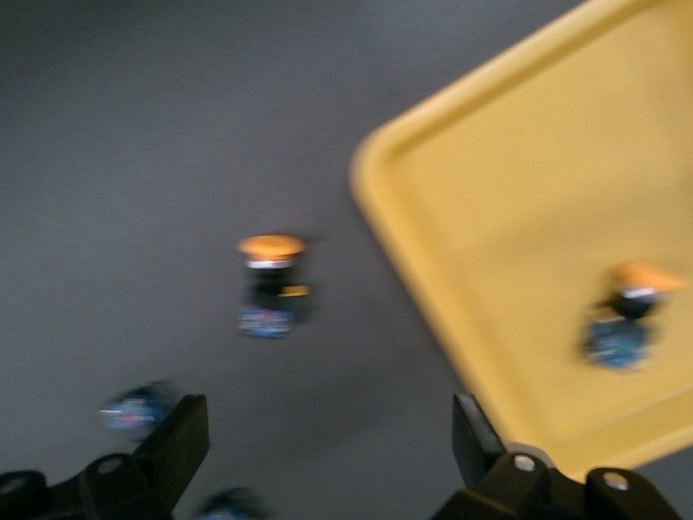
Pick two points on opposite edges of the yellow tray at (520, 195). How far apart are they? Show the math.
True size ~ 29.8 cm
Edges: (522, 42), (522, 442)
Size in pixels = 442 - 42 = 400 px
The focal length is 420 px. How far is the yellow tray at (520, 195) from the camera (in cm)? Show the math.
Distance from the camera = focal length * true size / size in pixels = 420 * 29.8 / 400 = 31.3 cm
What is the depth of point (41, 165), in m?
0.34
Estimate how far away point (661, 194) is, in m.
0.31
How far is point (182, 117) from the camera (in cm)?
31.8
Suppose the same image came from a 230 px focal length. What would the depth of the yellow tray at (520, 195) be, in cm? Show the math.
Distance from the camera = focal length * true size / size in pixels = 230 * 29.8 / 400 = 17.1 cm
